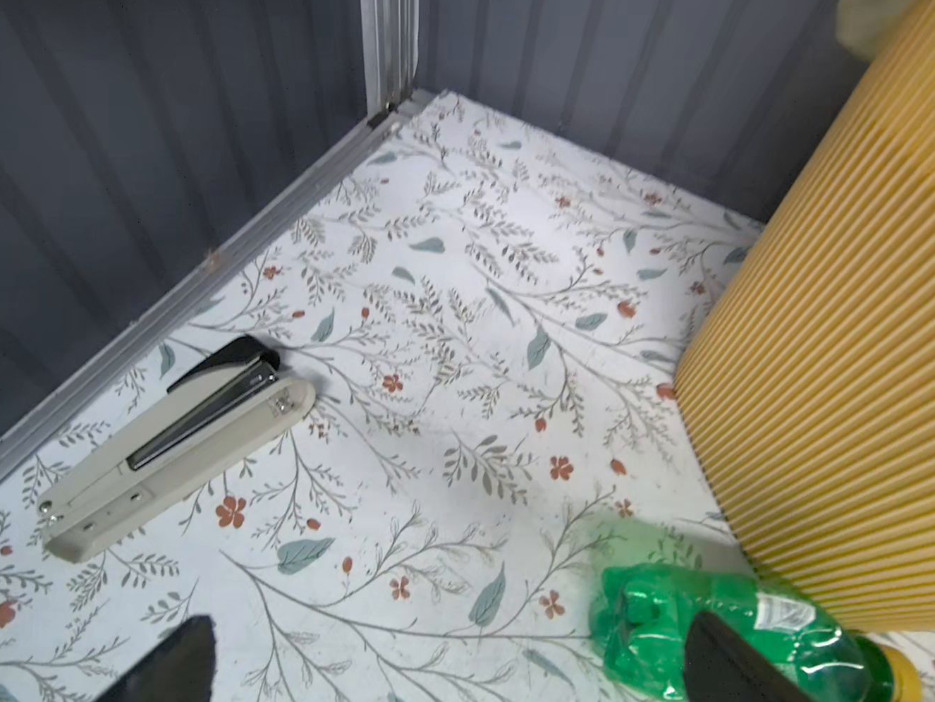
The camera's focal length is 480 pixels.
> Looking at a see-through print of this image from the printed side, is the stapler to the right or left of the green bottle at pixel (649, 636)?
A. left
B. right
A
> If the stapler were exchanged with the green bottle at pixel (649, 636), would the stapler have to travel leftward in the camera's view?
A. no
B. yes
A
